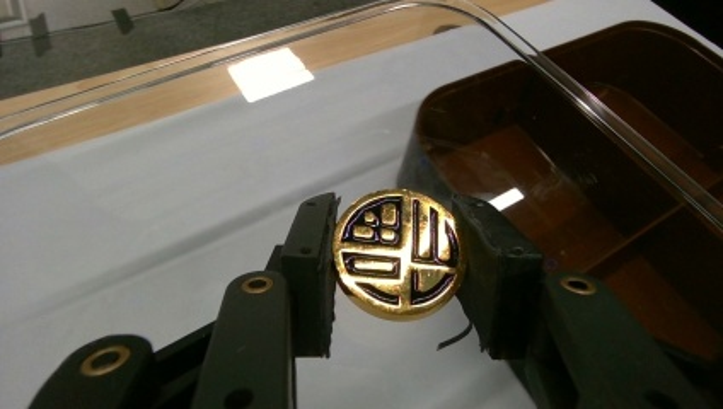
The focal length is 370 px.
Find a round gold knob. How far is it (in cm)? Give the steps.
Position in the image: (398, 254)
Opposite edges: (387, 191), (412, 317)
Apparent size = √((412 - 387)² + (317 - 191)²) = 128 px
True size ≈ 3.2 cm
Depth = focal length · true size / apparent size = 370 · 3.2 / 128 = 9.2 cm
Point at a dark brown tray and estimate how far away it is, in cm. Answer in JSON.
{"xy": [655, 58], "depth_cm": 29.3}
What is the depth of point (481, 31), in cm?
36.9
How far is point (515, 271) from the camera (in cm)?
7.2
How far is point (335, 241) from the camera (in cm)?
9.0
